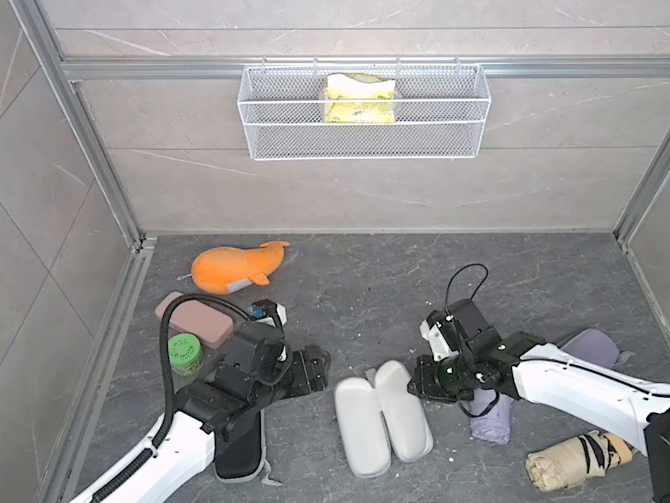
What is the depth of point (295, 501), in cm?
84.7
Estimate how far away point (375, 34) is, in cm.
89.9
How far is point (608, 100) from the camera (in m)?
1.002
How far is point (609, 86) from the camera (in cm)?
98.0
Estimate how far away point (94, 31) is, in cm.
89.8
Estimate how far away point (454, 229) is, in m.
1.269
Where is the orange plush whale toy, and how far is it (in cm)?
(218, 271), 109.1 cm
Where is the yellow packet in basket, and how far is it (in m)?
(350, 97), 0.888 m
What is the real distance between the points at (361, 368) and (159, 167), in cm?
61.7
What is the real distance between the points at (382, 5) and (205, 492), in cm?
87.0
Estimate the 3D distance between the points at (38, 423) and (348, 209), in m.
0.754
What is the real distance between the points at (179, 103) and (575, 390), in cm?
87.2
